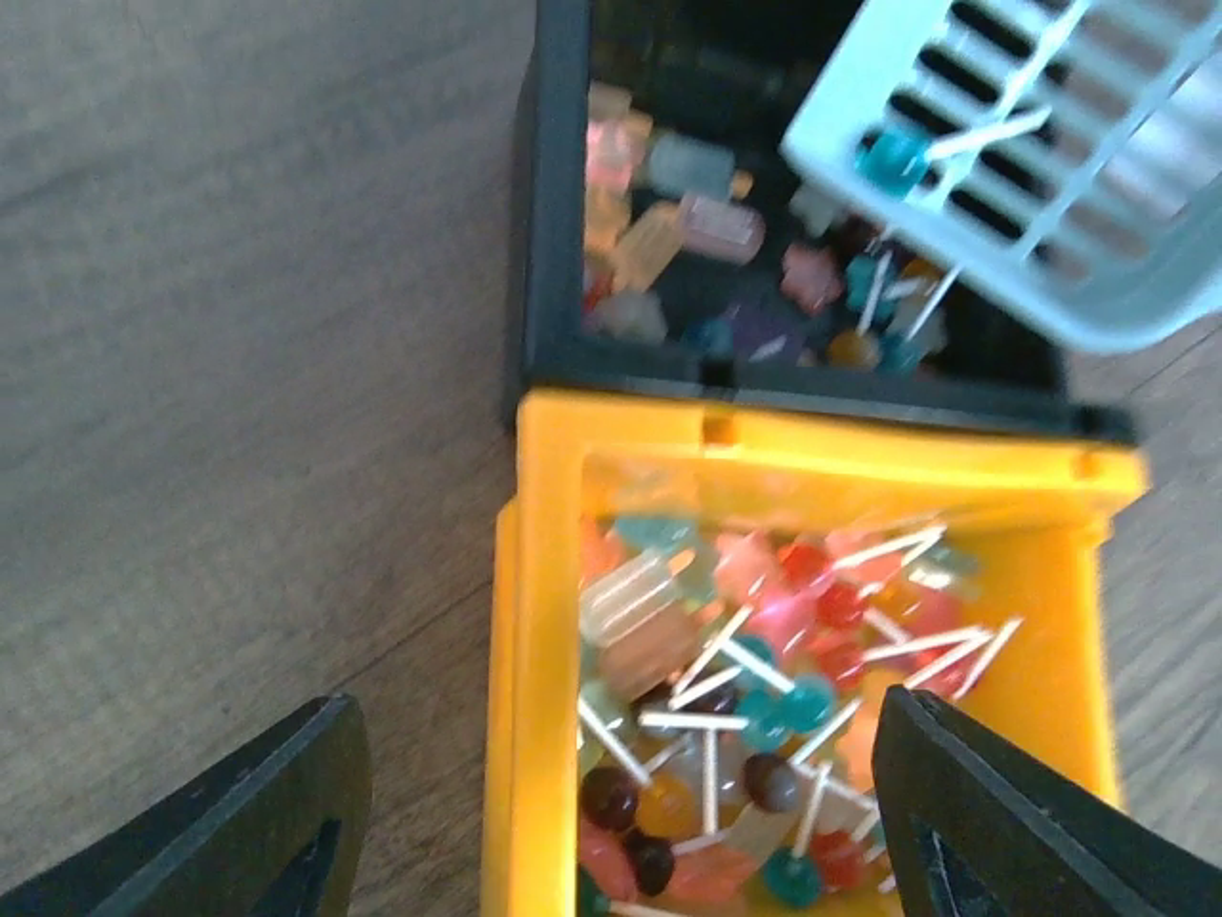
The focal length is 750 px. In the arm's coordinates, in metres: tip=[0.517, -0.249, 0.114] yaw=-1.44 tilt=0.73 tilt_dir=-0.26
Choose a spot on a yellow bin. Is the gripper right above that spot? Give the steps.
Yellow bin: at (1028, 505)
Spot straight below the gripper: (577, 721)
Error right in the image ≈ 0.116 m
Error up in the image ≈ 0.042 m
Image right, in the arm's axes = (cos(yaw), sin(yaw)) = (cos(-1.44), sin(-1.44)) = (0.130, -0.991)
Image up, in the arm's axes = (-sin(yaw), cos(yaw)) = (0.991, 0.130)
Move = error right × image right + error up × image up = 0.116 × (0.130, -0.991) + 0.042 × (0.991, 0.130) = (0.057, -0.109) m
New position = tip + move = (0.517, -0.249) + (0.057, -0.109) = (0.574, -0.358) m
Length of the move = √(0.057² + (-0.109)²) = 0.123 m
Lined up (within 0.02 m)? 0.123 ≥ 0.02, so no
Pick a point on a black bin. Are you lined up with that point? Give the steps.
Black bin: at (697, 58)
Spot straight below the gripper: (577, 721)
Error right in the image ≈ 0.044 m
Error up in the image ≈ 0.169 m
Image right, in the arm's axes = (cos(yaw), sin(yaw)) = (cos(-1.44), sin(-1.44)) = (0.130, -0.991)
Image up, in the arm's axes = (-sin(yaw), cos(yaw)) = (0.991, 0.130)
Move = error right × image right + error up × image up = 0.044 × (0.130, -0.991) + 0.169 × (0.991, 0.130) = (0.173, -0.022) m
New position = tip + move = (0.517, -0.249) + (0.173, -0.022) = (0.690, -0.271) m
Length of the move = √(0.173² + (-0.022)²) = 0.174 m
Lined up (within 0.02 m)? 0.174 ≥ 0.02, so no
